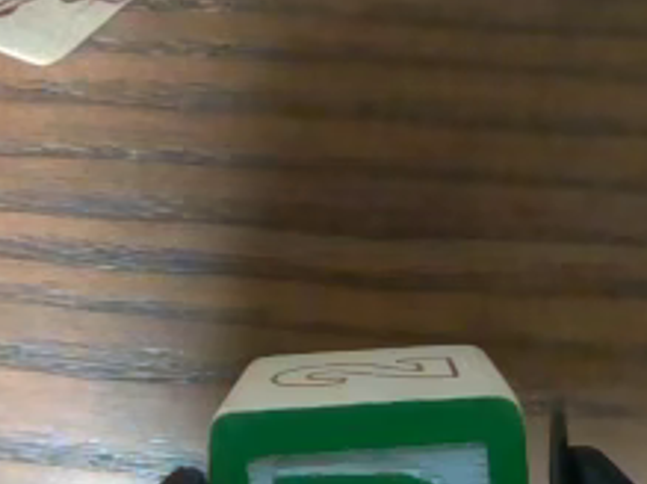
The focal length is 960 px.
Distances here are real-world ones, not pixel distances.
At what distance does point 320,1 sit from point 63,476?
6.9 centimetres

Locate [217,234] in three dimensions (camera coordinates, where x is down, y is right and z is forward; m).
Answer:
(-0.001, -0.013, 0.122)

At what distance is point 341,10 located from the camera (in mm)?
119

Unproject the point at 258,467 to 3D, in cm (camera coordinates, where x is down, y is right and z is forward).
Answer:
(2.0, -0.6, 8.7)

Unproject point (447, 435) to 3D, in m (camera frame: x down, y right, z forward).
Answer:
(0.017, 0.011, 0.086)

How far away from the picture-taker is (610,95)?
11.8 centimetres

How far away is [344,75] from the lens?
0.120m

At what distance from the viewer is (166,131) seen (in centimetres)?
12.1

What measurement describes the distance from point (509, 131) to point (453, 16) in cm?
1.6

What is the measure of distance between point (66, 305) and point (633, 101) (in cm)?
7.6

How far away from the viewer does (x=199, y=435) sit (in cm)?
12.3

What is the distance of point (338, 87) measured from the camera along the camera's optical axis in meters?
0.120

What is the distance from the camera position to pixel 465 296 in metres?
0.120

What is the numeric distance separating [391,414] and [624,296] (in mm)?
46

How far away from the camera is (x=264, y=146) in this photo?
12.1 centimetres

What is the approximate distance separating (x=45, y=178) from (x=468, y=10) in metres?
0.057

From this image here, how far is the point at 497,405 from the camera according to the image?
8.7 centimetres

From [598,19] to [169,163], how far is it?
0.186 ft
